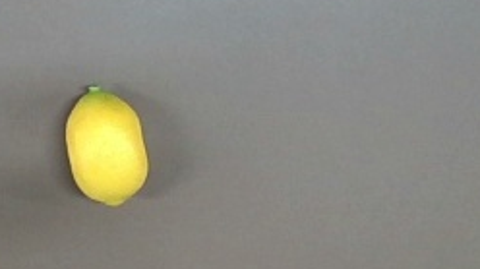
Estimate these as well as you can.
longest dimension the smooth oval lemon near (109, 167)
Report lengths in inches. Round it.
The physical length of the smooth oval lemon near (109, 167) comes to roughly 4 inches.

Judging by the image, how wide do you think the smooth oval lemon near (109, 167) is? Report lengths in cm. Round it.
Edge to edge, the smooth oval lemon near (109, 167) spans 6 centimetres.

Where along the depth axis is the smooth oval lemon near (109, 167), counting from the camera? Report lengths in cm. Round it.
The estimated depth of the smooth oval lemon near (109, 167) from the camera is 56 centimetres.

